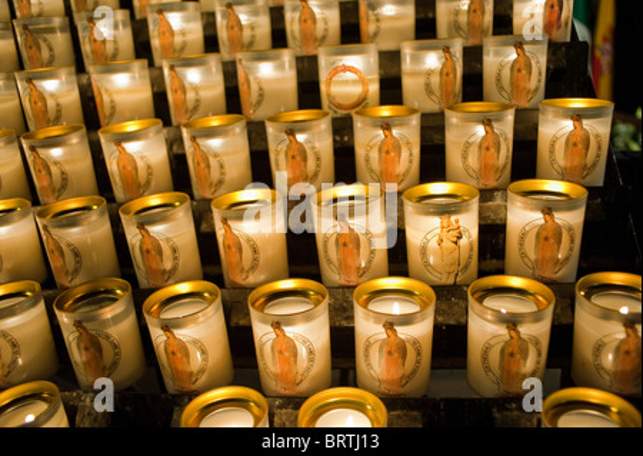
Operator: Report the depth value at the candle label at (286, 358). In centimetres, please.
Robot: 63.3
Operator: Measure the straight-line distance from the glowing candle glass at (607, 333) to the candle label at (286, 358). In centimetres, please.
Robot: 21.5
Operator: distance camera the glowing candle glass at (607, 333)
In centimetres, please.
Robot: 60.0
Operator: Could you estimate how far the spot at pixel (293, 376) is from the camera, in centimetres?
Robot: 64.2
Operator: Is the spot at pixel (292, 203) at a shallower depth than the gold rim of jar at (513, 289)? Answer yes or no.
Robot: No
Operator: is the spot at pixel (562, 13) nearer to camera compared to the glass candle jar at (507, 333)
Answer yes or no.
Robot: No
